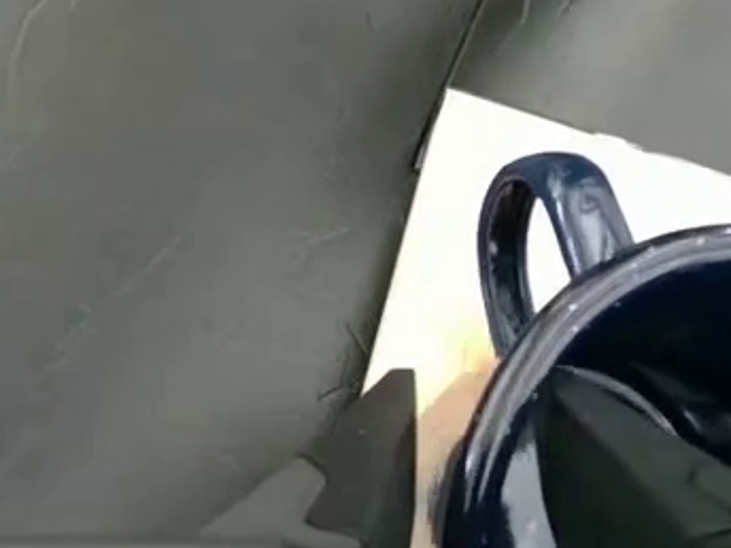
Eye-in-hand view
Relative to the camera, the point at (x=460, y=245) sits at a depth of 18.9 cm.
Relative to the camera, the point at (x=234, y=372) sits at a depth of 21.9 cm.
Relative to the camera, the point at (x=196, y=54) sits at a depth of 24.4 cm.
Relative to the camera, the point at (x=695, y=247) sits at a depth of 10.5 cm.
